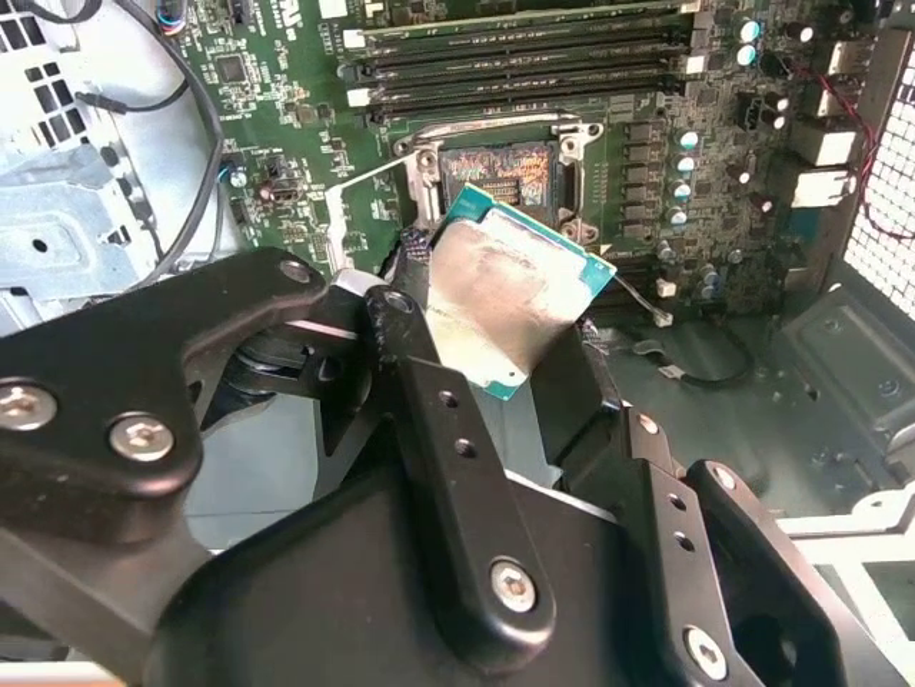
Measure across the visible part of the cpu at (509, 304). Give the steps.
Actual size ≈ 3.8 cm
Opposite edges: (429, 257), (557, 332)
Size in pixels = √((557 − 429)² + (332 − 257)²) = 148 px
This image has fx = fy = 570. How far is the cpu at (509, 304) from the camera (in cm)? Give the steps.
Depth = focal length × actual size ÷ size in pixels = 570 × 3.8 ÷ 148 = 14.6 cm
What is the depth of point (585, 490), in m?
0.11
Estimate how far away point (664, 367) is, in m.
0.32
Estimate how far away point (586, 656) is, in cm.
6.6
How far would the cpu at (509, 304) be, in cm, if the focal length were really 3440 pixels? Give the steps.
Depth = focal length × actual size ÷ size in pixels = 3440 × 3.8 ÷ 148 = 88.3 cm
